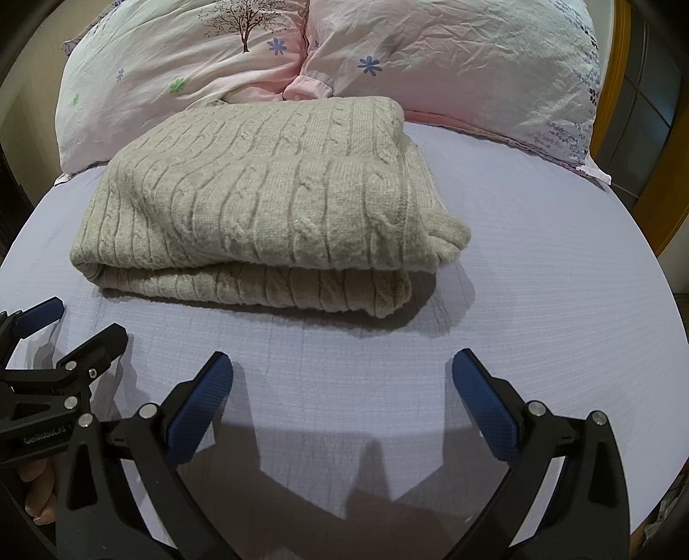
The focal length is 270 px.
1. What's the camera depth reading for the sheet seen at <538, 280>? A rough figure will do.
144 mm or so.
2. Distance, pixel <532, 339> to pixel <261, 111>? A rough figure will do.
Just about 241 mm.
